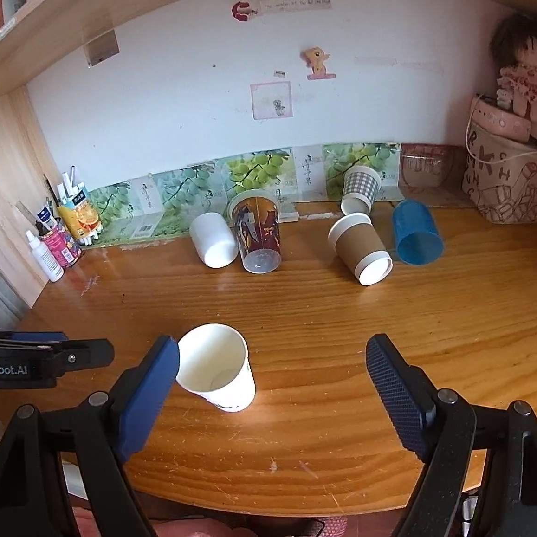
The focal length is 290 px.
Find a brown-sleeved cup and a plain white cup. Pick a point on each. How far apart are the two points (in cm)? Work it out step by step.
Brown-sleeved cup: pixel (353, 238), depth ≈ 37.4 cm
Plain white cup: pixel (214, 240), depth ≈ 42.8 cm
Gap in the image plane ≈ 19.6 cm
Depth gap = 42.8 - 37.4 = 5.4 cm
Straight-line distance = √(gap in the image plane² + depth gap²) = √(19.6² + 5.4²) = 20.3 cm
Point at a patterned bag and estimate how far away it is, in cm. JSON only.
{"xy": [510, 179], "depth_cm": 36.4}
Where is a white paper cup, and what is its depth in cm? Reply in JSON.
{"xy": [363, 181], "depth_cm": 47.5}
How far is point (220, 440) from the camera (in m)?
0.258
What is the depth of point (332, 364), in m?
0.308
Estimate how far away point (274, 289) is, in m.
0.405
